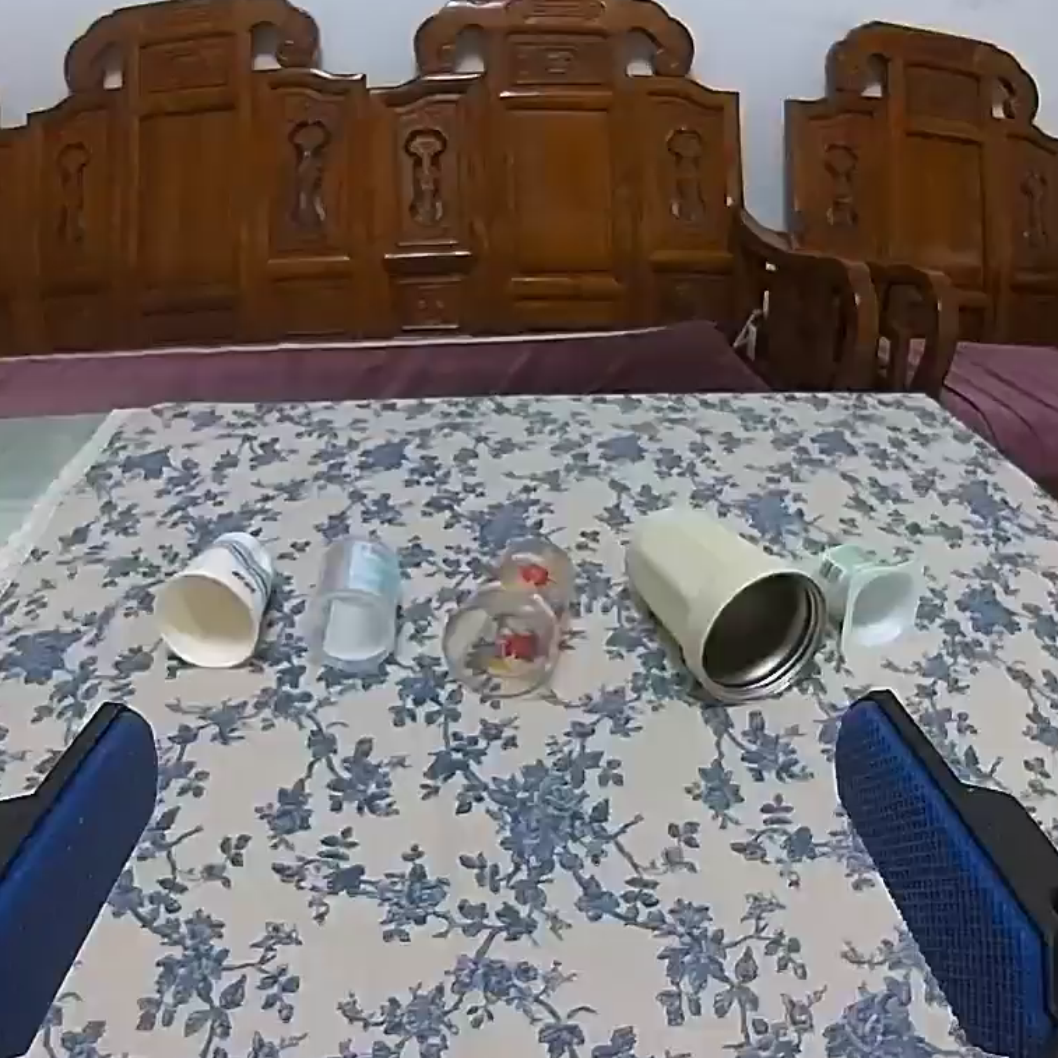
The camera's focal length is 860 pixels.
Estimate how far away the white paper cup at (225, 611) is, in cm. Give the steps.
True size ~ 6.9 cm
Edges: (187, 564), (256, 649)
Size in pixels = sqrt((256 - 187)**2 + (649 - 564)**2) = 109 px
Depth = focal length * true size / size in pixels = 860 * 6.9 / 109 = 54.4 cm
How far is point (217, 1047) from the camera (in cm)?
28.9
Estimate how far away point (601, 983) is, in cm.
32.9
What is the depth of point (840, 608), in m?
0.536
